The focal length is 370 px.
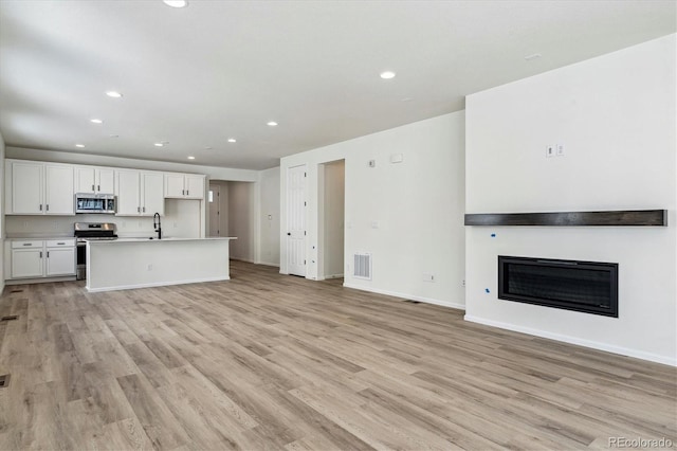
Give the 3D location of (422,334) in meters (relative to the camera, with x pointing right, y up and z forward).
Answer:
(0.90, -1.16, 3.99)

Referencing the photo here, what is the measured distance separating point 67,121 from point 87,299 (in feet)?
8.91

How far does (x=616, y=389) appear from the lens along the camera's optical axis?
2654 millimetres

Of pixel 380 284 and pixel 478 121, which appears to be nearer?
pixel 478 121

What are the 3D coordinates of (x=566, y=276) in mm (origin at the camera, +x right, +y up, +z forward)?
(2237, -504, 3670)

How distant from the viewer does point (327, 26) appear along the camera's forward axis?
291cm

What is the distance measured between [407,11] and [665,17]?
1954mm

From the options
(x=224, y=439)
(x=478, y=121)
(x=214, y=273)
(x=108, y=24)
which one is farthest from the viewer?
(x=214, y=273)

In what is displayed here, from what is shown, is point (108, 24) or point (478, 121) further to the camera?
point (478, 121)

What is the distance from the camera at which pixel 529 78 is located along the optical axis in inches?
156

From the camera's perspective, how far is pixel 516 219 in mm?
3934

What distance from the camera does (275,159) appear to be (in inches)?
354

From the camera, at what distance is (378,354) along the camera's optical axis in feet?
11.1

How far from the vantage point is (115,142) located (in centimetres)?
706

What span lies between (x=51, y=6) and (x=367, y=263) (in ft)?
17.1

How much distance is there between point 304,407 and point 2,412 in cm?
187

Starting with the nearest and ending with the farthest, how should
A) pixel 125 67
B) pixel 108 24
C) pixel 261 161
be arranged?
pixel 108 24
pixel 125 67
pixel 261 161

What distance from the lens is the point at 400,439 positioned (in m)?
2.04

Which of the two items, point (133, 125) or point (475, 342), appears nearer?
point (475, 342)

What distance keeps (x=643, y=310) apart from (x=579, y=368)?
0.83 metres

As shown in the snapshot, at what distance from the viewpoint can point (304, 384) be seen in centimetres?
274

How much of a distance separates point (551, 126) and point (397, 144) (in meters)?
2.56

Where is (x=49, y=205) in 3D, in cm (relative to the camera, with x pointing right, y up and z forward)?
(-584, 39, 754)
